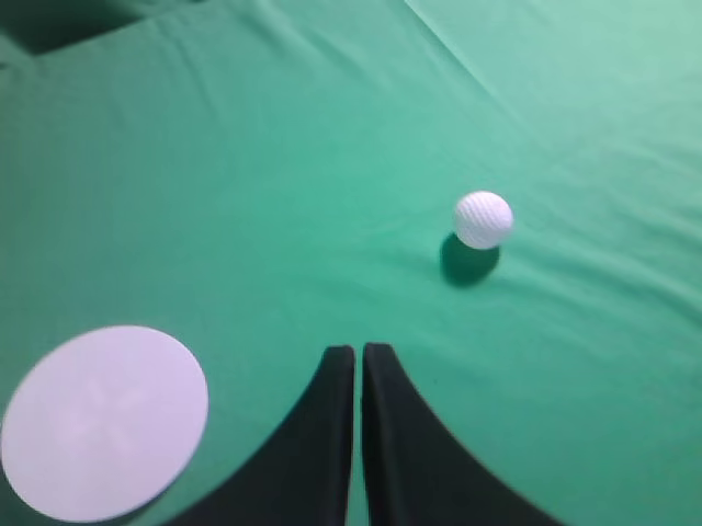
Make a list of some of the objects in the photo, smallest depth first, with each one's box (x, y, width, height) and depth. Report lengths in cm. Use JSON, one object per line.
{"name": "white round plate", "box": [0, 327, 208, 195], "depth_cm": 33.1}
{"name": "white golf ball", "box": [455, 191, 58, 59], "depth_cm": 35.4}

